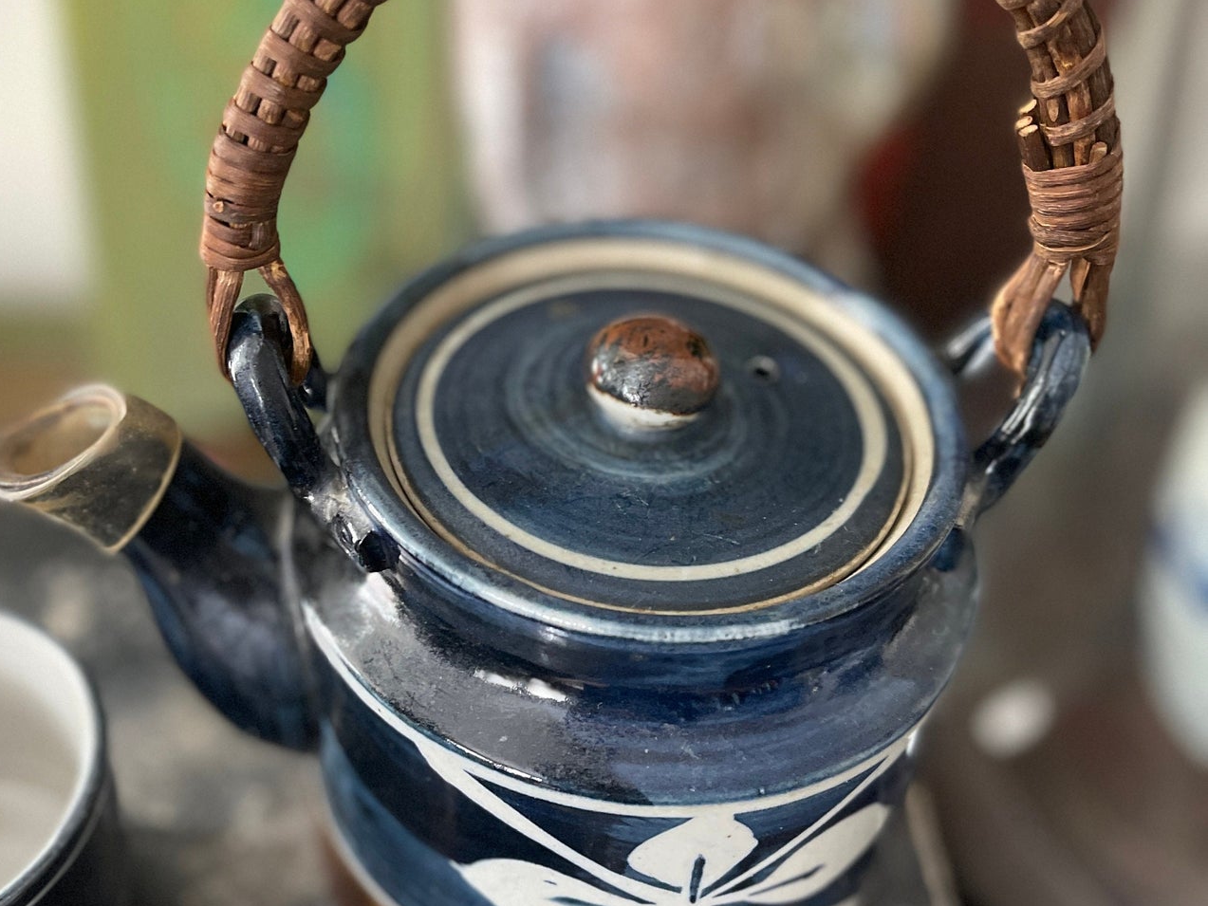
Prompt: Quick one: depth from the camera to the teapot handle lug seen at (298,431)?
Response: Approximately 0.303 m.

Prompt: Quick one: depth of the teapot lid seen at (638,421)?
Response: Approximately 0.313 m.

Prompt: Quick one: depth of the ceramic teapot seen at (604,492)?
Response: Approximately 0.308 m.

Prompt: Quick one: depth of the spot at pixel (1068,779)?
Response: Approximately 0.505 m.

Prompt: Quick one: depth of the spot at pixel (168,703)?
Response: Approximately 0.422 m.

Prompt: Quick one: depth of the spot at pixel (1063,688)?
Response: Approximately 0.537 m.

